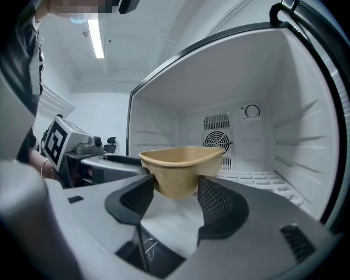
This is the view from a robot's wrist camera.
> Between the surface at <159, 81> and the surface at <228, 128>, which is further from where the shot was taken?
In terms of distance to the camera, between the surface at <228, 128> and the surface at <159, 81> the larger belongs to the surface at <228, 128>.
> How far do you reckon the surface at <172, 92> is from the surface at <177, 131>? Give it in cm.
The distance from the surface at <172, 92> to the surface at <177, 131> is 19.0 cm.
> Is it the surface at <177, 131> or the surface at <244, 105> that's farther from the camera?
Of the surface at <177, 131> and the surface at <244, 105>, the camera is farther from the surface at <177, 131>.
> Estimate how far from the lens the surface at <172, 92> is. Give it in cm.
The camera is separated from the surface at <172, 92> by 21.3 cm.
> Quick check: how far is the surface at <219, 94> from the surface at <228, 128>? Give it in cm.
The real-world distance between the surface at <219, 94> and the surface at <228, 128> is approximately 11.3 cm.
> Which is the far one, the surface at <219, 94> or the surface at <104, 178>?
Comparing the surface at <104, 178> and the surface at <219, 94>, the more distant object is the surface at <219, 94>.
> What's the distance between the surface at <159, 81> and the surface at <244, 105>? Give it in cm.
The surface at <244, 105> lies at a distance from the surface at <159, 81> of about 26.1 cm.
